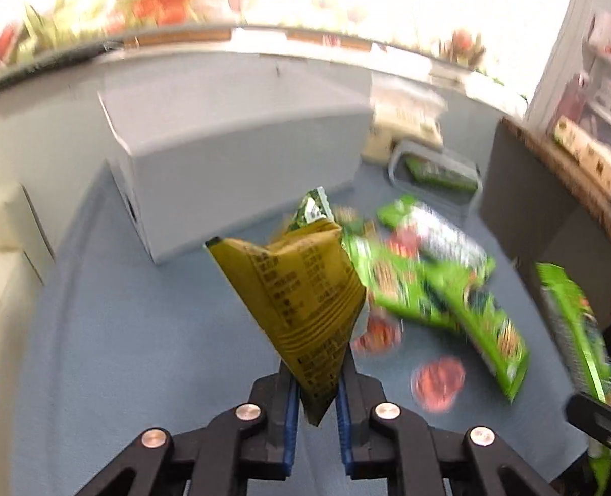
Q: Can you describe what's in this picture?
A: A black two-fingered gripper holds up a packet over a table where several other packets lie near a large open box.
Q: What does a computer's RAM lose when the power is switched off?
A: The data stored in it
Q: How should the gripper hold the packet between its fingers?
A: Hold it gently but firmly so it doesn't slip, without squeezing hard enough to burst it or crush what's inside.
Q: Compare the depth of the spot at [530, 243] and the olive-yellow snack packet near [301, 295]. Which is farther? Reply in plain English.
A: I'd go with the spot at [530, 243].
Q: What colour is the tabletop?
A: The tabletop is a greyish blue.
